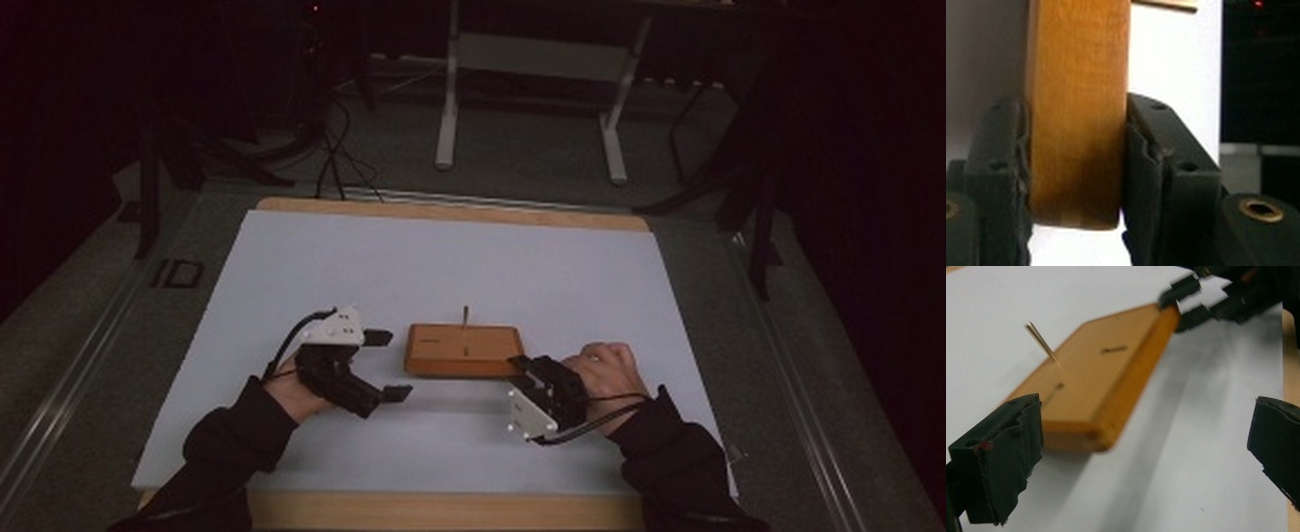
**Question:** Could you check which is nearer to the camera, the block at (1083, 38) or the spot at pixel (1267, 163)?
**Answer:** The block at (1083, 38).

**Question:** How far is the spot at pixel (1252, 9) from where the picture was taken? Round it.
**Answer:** Roughly 82 inches.

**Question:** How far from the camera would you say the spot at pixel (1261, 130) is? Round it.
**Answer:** Roughly 71 inches.

